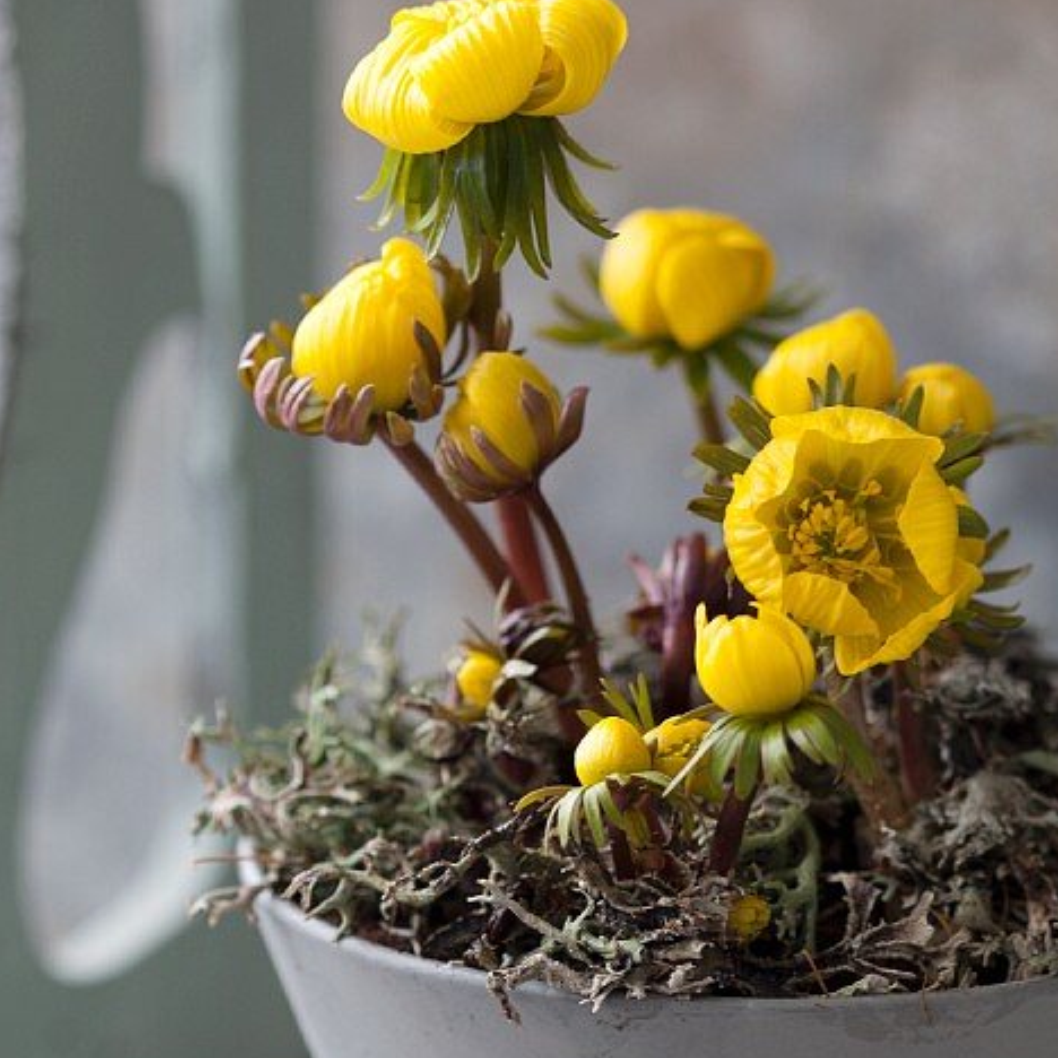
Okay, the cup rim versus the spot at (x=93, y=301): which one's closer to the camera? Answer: cup rim
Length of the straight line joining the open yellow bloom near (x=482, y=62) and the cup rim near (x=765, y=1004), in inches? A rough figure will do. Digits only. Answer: 4
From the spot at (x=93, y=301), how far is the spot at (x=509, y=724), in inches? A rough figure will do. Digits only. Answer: 5
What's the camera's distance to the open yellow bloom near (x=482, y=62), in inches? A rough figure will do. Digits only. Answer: 16
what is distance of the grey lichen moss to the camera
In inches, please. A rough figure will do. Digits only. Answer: 18
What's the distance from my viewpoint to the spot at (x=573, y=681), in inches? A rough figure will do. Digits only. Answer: 18
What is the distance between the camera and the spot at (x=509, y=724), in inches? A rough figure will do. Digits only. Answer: 18
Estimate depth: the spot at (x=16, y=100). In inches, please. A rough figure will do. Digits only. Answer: 21
